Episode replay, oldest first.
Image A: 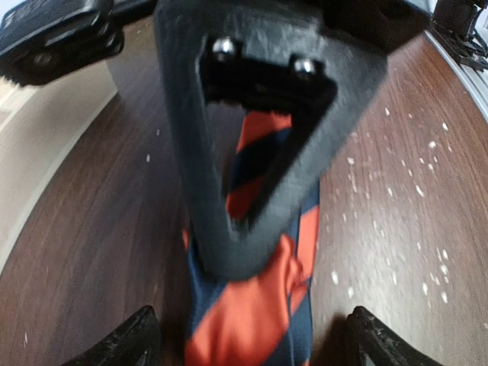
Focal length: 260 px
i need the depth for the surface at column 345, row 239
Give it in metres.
0.116
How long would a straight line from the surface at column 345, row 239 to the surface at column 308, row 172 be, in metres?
0.063
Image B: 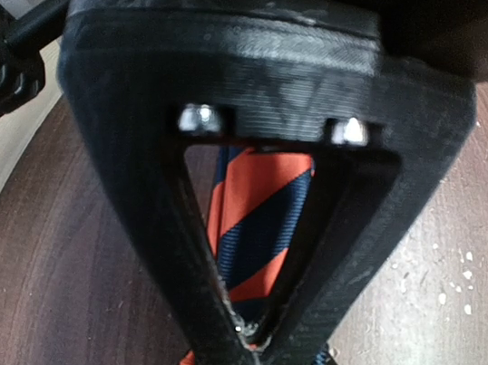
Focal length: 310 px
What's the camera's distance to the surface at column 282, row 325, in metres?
0.058
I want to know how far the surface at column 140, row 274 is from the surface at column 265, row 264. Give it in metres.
0.051
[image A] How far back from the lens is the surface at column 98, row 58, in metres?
0.078
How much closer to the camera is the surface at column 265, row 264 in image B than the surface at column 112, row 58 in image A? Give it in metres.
0.126
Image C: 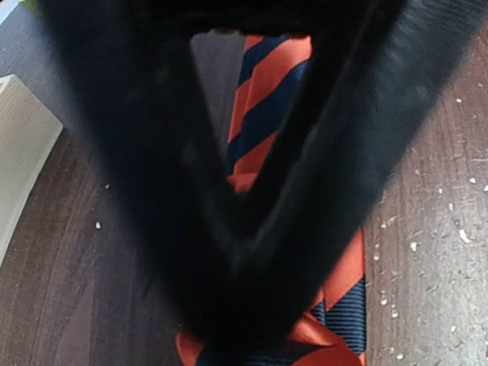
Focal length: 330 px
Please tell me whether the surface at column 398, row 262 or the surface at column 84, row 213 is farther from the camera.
surface at column 84, row 213
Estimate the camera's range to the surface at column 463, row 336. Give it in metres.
0.089
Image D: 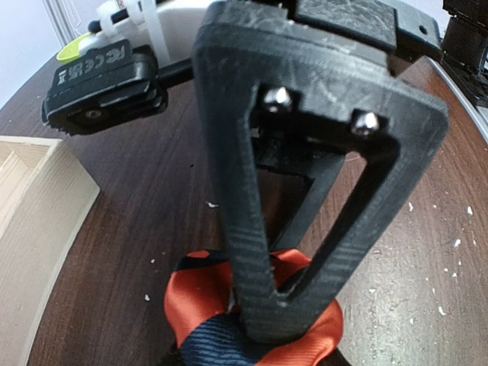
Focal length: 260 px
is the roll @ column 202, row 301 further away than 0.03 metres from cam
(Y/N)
Y
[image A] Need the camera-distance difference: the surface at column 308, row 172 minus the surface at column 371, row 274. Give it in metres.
-0.038
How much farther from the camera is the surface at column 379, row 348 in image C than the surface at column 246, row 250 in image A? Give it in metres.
0.027
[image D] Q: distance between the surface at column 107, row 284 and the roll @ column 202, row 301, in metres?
0.091
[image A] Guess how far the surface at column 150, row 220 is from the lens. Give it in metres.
0.124
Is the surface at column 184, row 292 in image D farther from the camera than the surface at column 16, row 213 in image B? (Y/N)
N
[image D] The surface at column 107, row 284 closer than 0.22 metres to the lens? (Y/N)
Y
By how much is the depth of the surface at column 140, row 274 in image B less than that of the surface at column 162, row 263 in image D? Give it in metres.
0.021
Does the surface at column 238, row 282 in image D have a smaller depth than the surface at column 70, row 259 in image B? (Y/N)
Y
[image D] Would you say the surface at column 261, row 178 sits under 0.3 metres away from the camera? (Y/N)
Y
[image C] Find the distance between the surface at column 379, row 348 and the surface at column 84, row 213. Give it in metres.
0.149
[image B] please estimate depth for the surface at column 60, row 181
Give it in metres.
0.143
